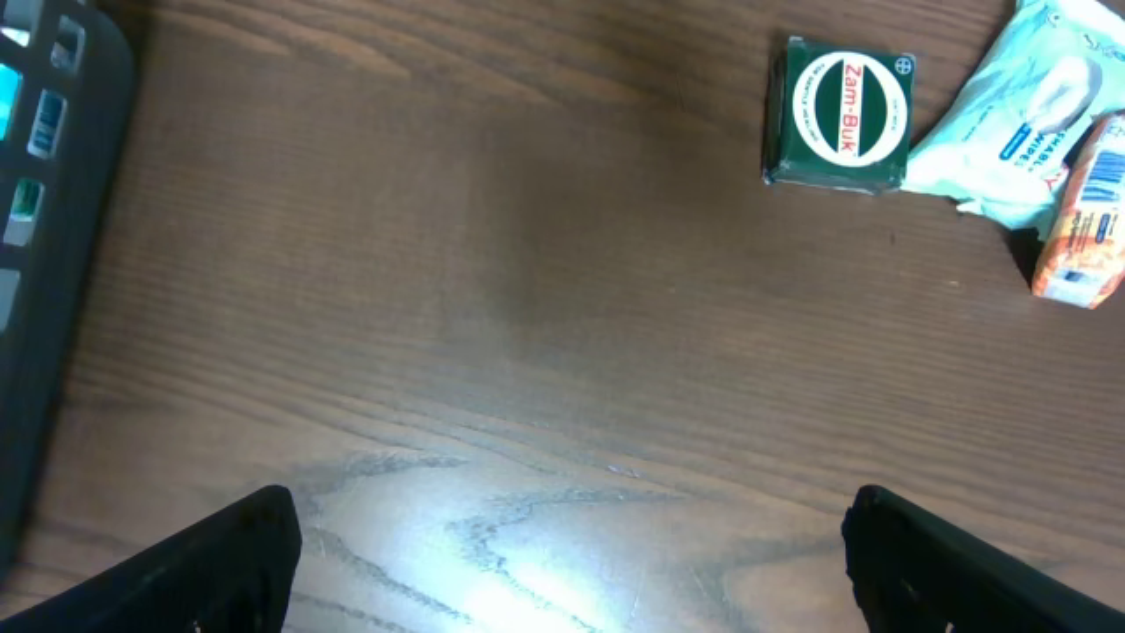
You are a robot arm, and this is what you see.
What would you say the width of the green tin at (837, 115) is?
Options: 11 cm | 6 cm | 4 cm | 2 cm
6 cm
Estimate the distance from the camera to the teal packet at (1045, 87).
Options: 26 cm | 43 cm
26 cm
